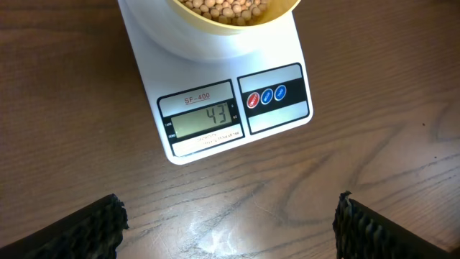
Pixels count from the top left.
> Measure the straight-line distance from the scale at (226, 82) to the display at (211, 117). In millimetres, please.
About 34 millimetres.
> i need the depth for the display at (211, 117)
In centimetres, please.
About 21.0 centimetres.
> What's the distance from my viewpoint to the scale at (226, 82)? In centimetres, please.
About 20.9 centimetres.
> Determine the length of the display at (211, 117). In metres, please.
About 0.051 metres.
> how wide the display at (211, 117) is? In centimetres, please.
About 1.8 centimetres.
